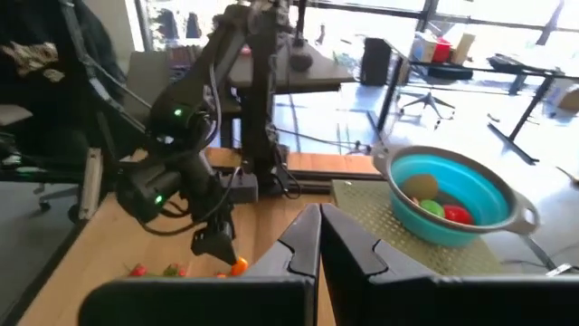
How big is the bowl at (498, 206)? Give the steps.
Physical size ≈ 20.7 cm
Edge pixels: (389, 184), (539, 221)
Apparent size = sqrt((539 - 389)^2 + (221 - 184)^2) = 154 px
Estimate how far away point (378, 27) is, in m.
3.494
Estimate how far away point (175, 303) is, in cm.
3.3
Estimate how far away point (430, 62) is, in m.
2.115
